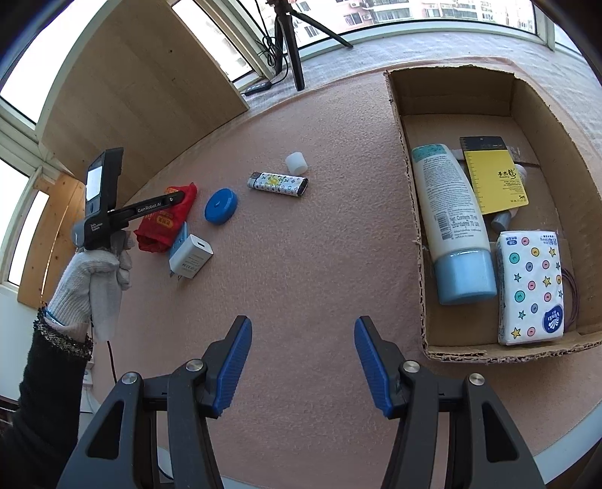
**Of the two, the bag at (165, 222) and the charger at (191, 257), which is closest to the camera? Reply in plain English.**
Going with the charger.

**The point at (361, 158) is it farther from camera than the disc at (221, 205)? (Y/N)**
N.

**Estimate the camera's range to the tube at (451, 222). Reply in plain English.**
Approximately 5.2 inches.

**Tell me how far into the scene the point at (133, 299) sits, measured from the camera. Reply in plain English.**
About 13.6 inches.

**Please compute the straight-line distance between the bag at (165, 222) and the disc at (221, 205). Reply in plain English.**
Straight line: 4.0 inches.

